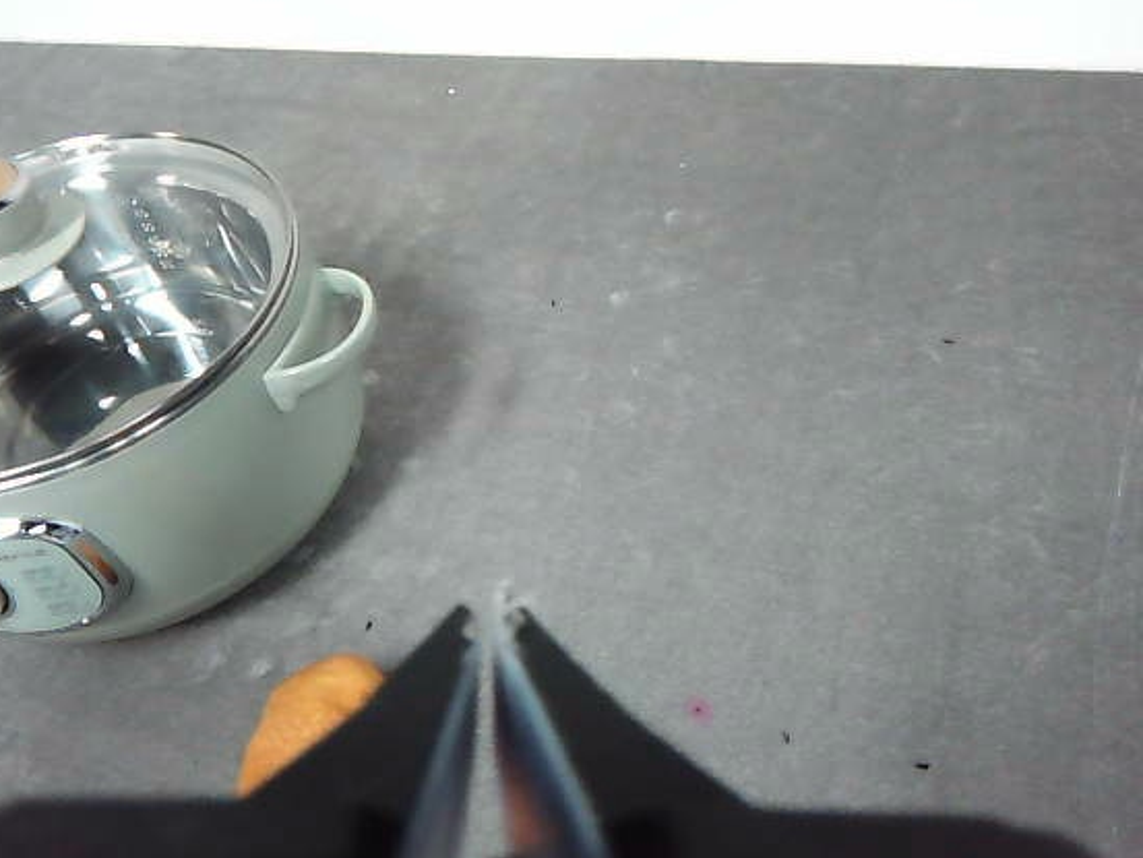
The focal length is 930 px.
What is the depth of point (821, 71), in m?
0.701
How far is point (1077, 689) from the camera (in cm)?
38.7
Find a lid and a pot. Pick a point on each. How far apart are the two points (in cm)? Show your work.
Lid: pixel (71, 286), depth ≈ 50.5 cm
Pot: pixel (94, 362), depth ≈ 52.9 cm
Offset across the image ≈ 3.9 cm
Depth offset = 52.9 - 50.5 = 2.4 cm
Distance = √(offset across the image² + depth offset²) = √(3.9² + 2.4²) = 4.6 cm
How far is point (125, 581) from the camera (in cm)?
40.5
